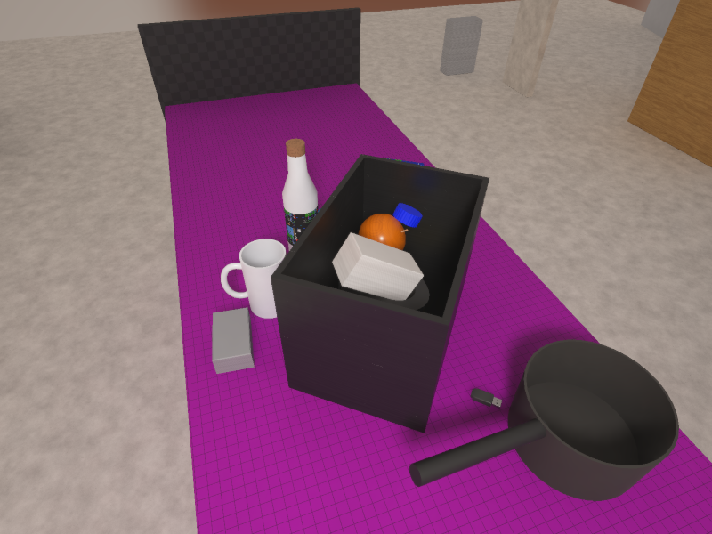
How far away from the viewer does the block at (232, 341) sit?
Options: 66.1 centimetres | 101.3 centimetres
66.1 centimetres
How far is the cap at (408, 214) away from the surface at (271, 117)?
Options: 82.4 centimetres | 52.8 centimetres
82.4 centimetres
Distance of the surface at (242, 80) relative to the block at (232, 341)?
Options: 21.7 centimetres | 102.3 centimetres | 36.4 centimetres | 61.0 centimetres
102.3 centimetres
What's the range from the camera to the mug at (257, 276)?
Options: 26.7 centimetres | 42.5 centimetres | 67.5 centimetres | 16.8 centimetres
67.5 centimetres
What's the camera's distance to the pot at (583, 415)?
Options: 61.1 centimetres | 8.2 centimetres | 31.3 centimetres | 16.1 centimetres
61.1 centimetres
Is the surface at (359, 369) nearer to the point the photo was taken from than the cap at (408, 214)?
Options: Yes | No
Yes
How far off is the surface at (306, 378) from whoever took this picture?
Options: 61.0 centimetres | 36.2 centimetres | 21.5 centimetres | 12.8 centimetres
61.0 centimetres
